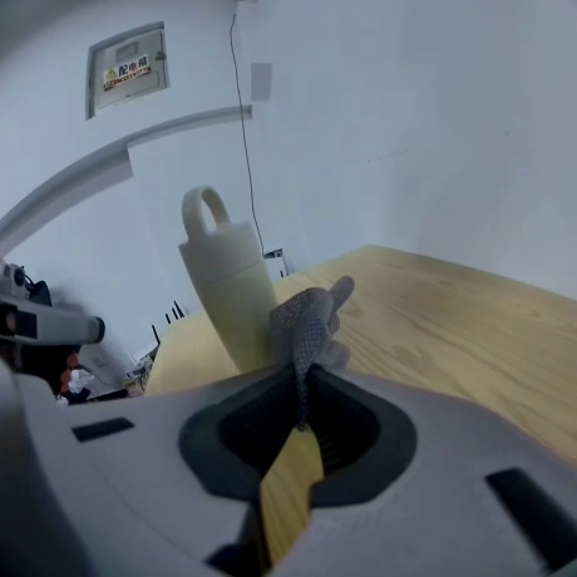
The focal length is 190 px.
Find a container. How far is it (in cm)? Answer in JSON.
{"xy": [226, 285], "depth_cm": 12.1}
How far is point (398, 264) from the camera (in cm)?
40.2
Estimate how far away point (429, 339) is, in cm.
19.7
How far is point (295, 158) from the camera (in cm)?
77.3
